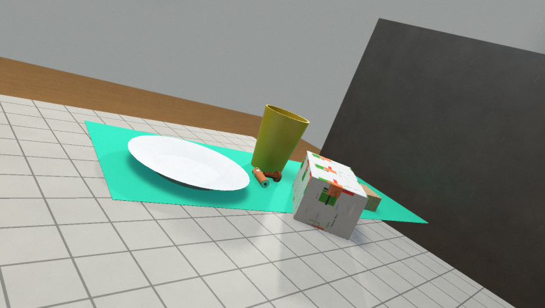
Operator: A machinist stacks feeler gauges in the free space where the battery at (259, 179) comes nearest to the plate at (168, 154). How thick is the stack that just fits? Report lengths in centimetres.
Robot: about 3.4 cm
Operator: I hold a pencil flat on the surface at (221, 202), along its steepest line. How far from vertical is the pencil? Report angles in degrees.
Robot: about 90°
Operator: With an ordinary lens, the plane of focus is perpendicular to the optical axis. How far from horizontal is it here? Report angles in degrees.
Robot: about 77°
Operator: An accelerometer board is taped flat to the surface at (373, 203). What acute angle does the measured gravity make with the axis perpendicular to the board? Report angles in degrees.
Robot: about 90°
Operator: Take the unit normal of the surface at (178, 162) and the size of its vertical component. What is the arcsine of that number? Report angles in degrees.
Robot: about 90°
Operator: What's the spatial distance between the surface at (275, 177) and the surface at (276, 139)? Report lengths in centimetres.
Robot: about 6.6 cm
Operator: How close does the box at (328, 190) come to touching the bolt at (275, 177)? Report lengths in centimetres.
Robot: about 2.5 cm
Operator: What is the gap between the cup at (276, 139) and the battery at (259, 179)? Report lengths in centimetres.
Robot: about 3.0 cm
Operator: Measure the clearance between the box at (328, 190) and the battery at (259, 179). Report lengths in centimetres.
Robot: about 4.3 cm
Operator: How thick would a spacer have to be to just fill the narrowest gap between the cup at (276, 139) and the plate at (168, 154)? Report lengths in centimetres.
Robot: about 7.9 cm
